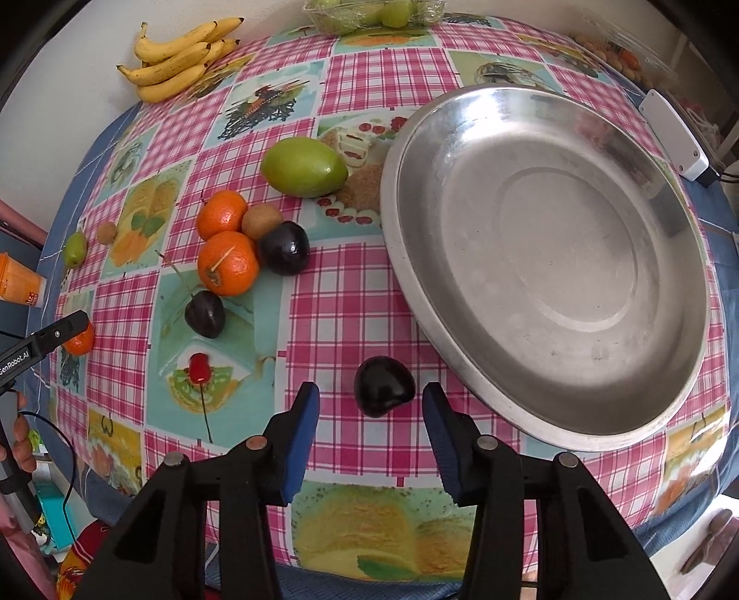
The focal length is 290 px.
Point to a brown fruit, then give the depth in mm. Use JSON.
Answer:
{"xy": [262, 221], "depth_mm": 148}

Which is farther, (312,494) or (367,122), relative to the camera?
(367,122)

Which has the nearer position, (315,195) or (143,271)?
(315,195)

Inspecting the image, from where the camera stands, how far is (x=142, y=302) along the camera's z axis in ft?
0.590

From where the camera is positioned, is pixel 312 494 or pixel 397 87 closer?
pixel 312 494

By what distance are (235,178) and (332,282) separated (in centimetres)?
13.0

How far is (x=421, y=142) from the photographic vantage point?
0.453 ft

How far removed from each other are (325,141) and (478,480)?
22.2 centimetres

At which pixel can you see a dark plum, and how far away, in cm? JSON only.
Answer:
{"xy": [383, 393], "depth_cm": 11.9}

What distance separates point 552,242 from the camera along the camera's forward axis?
0.142 m

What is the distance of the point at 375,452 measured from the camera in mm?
132

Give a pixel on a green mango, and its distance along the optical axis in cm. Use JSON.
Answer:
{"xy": [304, 166], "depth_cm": 14.3}

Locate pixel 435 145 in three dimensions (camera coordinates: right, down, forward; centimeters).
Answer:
(4.1, -10.4, 14.5)

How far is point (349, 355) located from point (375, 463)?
0.058 m

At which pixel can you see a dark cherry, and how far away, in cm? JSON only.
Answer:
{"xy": [205, 314], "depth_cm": 14.3}

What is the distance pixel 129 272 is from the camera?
0.630 ft

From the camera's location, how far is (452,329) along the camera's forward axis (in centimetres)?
11.4

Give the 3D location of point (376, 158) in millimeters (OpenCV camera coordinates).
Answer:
(6, -109, 172)

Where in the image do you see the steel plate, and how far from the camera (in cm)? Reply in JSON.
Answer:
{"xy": [402, 138], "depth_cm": 13.3}

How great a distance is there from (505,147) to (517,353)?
14.3 centimetres

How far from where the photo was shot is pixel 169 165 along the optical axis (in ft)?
0.707

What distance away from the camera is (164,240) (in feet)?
0.623
